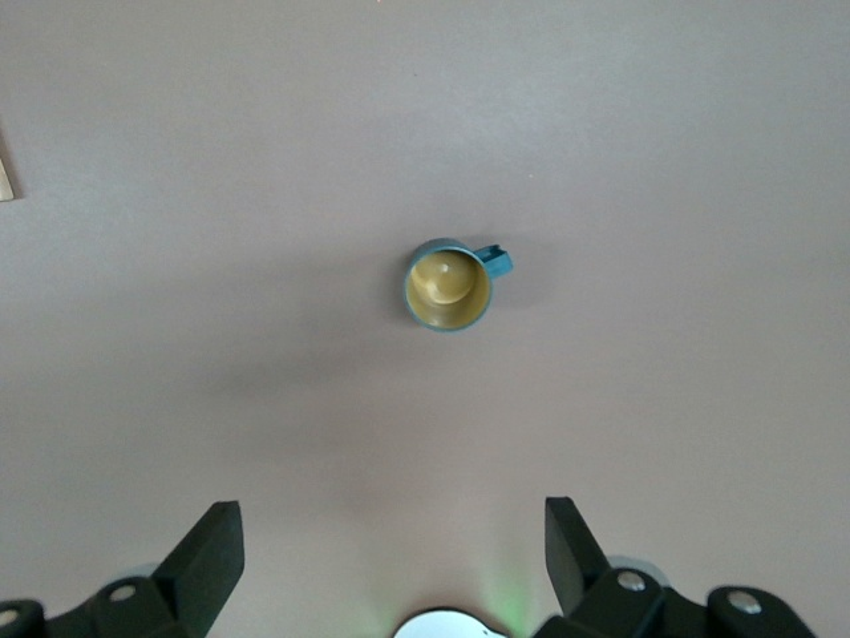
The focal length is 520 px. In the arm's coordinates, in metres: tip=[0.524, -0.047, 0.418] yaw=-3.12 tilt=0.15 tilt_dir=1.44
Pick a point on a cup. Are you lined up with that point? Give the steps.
Cup: at (449, 278)
Spot straight below the gripper: (422, 277)
Offset right in the picture ≈ 0.029 m
Offset up in the picture ≈ -0.001 m
Picture right, in the arm's axes = (cos(yaw), sin(yaw)) = (cos(-3.12), sin(-3.12)) = (-1.000, -0.022)
Picture up, in the arm's axes = (-sin(yaw), cos(yaw)) = (0.022, -1.000)
Move = offset right × picture right + offset up × picture up = 0.029 × (-1.000, -0.022) + (-0.001) × (0.022, -1.000) = (-0.029, 0.000) m
New position = tip + move = (0.524, -0.047) + (-0.029, 0.000) = (0.495, -0.047) m
Distance to move = √((-0.029)² + 0.000²) = 0.029 m
Lined up (within 0.02 m)? 0.029 ≥ 0.02, so no
